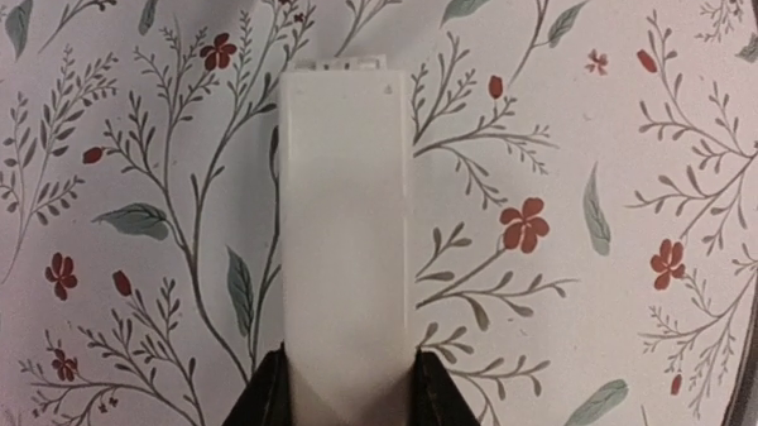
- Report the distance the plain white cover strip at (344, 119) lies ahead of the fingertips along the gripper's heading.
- 0.8 in
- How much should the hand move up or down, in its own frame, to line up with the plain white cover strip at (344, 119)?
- up: 2.1 in
